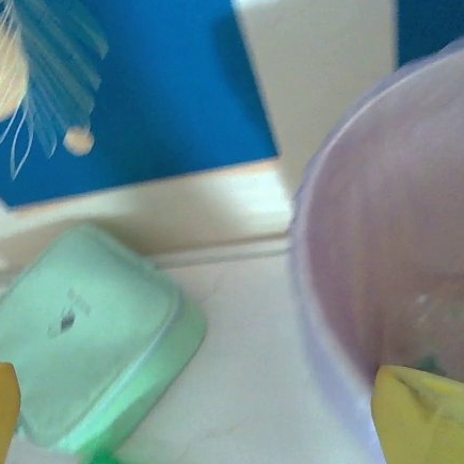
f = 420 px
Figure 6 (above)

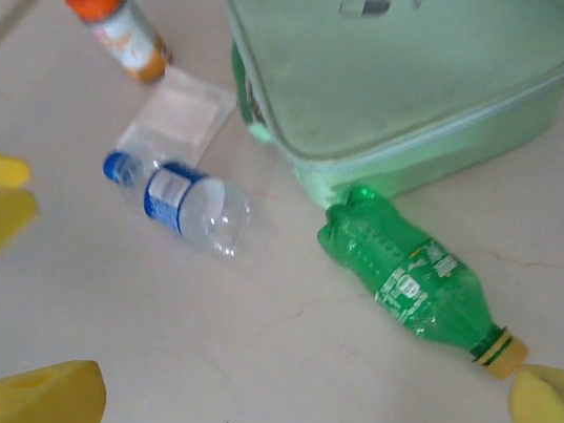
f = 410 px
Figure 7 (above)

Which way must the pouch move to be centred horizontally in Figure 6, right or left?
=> right
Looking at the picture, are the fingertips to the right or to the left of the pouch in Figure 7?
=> left
